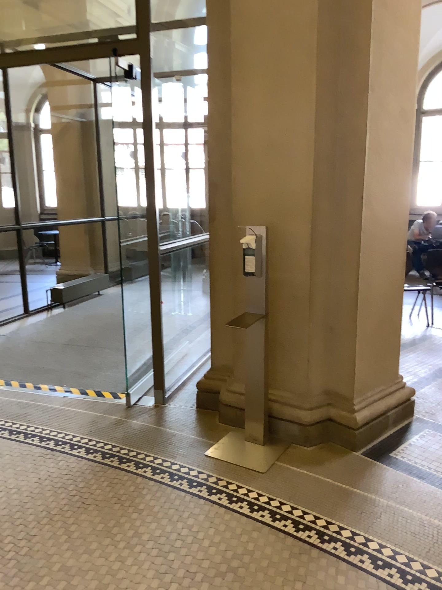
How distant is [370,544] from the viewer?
216cm

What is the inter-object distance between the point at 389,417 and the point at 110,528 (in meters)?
1.91

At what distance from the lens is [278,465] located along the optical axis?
9.10 ft

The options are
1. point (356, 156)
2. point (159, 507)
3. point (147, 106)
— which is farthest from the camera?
point (147, 106)

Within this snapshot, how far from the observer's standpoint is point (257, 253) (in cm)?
277

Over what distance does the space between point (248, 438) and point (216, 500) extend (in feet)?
2.04

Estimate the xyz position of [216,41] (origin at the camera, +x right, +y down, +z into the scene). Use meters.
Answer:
(-0.04, -1.60, 3.11)

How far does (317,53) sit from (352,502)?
2.39 meters

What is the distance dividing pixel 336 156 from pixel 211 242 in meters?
1.09

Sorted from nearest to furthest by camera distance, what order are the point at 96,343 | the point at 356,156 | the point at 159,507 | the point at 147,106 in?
the point at 159,507 < the point at 356,156 < the point at 147,106 < the point at 96,343

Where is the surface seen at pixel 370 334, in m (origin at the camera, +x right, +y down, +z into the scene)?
(0.93, 0.26, 3.07)

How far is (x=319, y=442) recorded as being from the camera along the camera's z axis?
300 cm

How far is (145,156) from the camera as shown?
3.34 m

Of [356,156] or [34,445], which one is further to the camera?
[34,445]

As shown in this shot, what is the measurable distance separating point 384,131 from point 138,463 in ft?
7.85

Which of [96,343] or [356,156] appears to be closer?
[356,156]

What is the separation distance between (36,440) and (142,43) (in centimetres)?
261

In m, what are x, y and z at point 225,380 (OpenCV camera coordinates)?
(0.03, 0.61, 3.44)

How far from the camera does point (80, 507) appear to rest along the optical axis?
243cm

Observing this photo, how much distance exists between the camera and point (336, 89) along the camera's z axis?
9.07 feet

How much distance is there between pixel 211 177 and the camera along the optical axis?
3.39 meters

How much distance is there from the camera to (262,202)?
2973 millimetres

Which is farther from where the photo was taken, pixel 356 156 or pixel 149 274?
pixel 149 274
